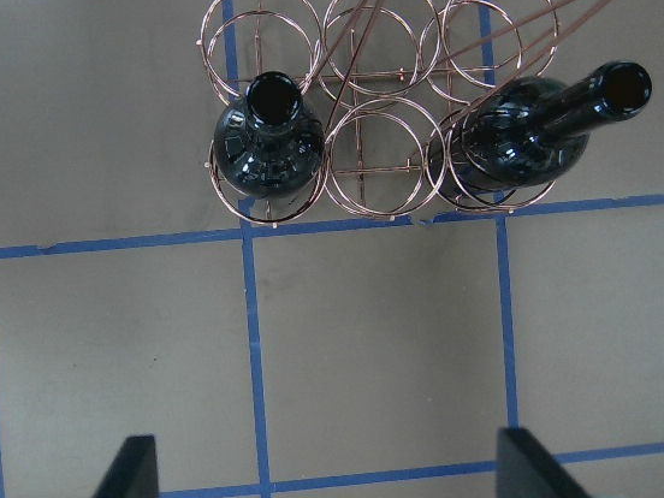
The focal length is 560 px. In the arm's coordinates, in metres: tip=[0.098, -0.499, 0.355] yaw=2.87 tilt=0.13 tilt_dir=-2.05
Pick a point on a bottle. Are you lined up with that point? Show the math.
Bottle: at (270, 135)
Going straight down, the gripper lands at: (286, 312)
Gap right in the picture ≈ -0.014 m
Gap up in the picture ≈ 0.112 m
Picture right, in the arm's axes = (cos(yaw), sin(yaw)) = (cos(2.87), sin(2.87)) = (-0.963, 0.268)
Picture up, in the arm's axes = (-sin(yaw), cos(yaw)) = (-0.268, -0.963)
Move = gap right × picture right + gap up × picture up = -0.014 × (-0.963, 0.268) + 0.112 × (-0.268, -0.963) = (-0.017, -0.112) m
Goal = tip + move = (0.098, -0.499) + (-0.017, -0.112) = (0.081, -0.611) m
Length of the move = √((-0.017)² + (-0.112)²) = 0.113 m
Lined up (within 0.02 m)? 0.113 ≥ 0.02, so no
